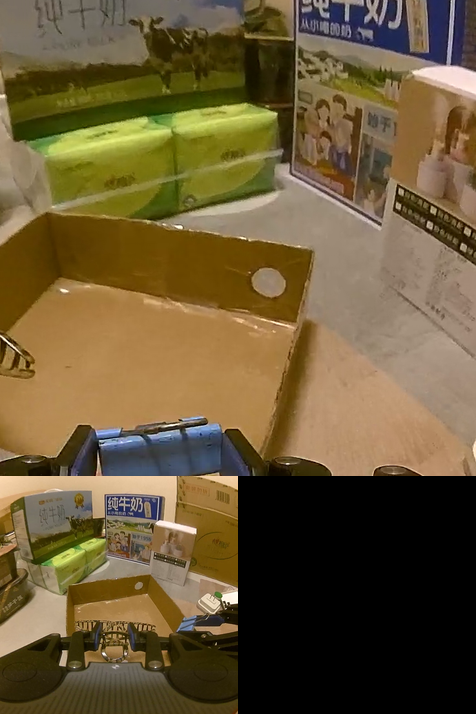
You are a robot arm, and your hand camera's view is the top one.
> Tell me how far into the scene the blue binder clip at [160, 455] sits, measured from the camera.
about 0.123 meters
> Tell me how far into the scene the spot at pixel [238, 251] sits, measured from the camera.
about 0.336 meters
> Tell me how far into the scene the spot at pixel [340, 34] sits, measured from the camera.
about 0.475 meters
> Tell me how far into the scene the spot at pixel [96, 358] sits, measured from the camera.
about 0.307 meters
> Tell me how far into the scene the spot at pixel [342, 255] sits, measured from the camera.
about 0.445 meters
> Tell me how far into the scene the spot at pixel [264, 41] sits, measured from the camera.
about 0.569 meters
